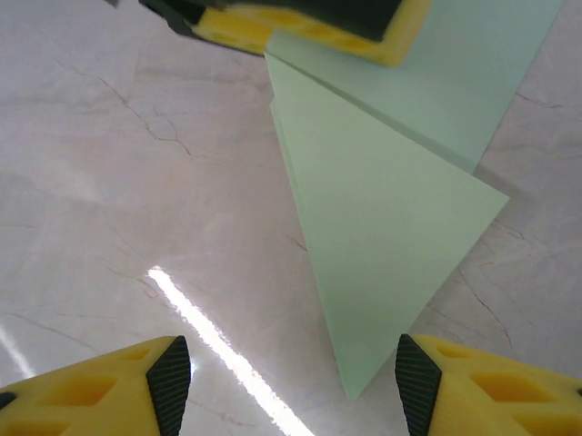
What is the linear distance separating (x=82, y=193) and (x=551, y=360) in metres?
0.223

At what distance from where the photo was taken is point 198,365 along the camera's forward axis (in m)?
0.159

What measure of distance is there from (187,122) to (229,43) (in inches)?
2.43

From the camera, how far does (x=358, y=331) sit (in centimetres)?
14.5

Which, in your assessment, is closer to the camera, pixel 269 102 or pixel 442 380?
pixel 442 380

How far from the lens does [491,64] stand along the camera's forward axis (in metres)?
0.151

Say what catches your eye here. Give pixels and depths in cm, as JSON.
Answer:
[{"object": "part-folded paper plane", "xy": [382, 236], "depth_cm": 14.8}, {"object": "worktop", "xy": [137, 182], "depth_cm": 18.2}]

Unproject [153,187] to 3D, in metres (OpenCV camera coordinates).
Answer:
(-0.067, -0.016, 0.179)

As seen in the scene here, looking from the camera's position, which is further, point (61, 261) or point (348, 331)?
point (61, 261)

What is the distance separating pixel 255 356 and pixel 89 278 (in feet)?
0.310

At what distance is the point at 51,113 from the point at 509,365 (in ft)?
0.786

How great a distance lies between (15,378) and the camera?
0.587 feet

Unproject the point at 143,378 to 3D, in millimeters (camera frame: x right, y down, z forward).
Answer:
(-28, 31, 69)

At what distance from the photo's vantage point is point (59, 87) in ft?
0.669

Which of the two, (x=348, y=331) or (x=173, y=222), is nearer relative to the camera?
(x=348, y=331)

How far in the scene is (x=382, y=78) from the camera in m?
0.157

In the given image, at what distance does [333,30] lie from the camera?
0.090m

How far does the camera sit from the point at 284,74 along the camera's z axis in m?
0.160
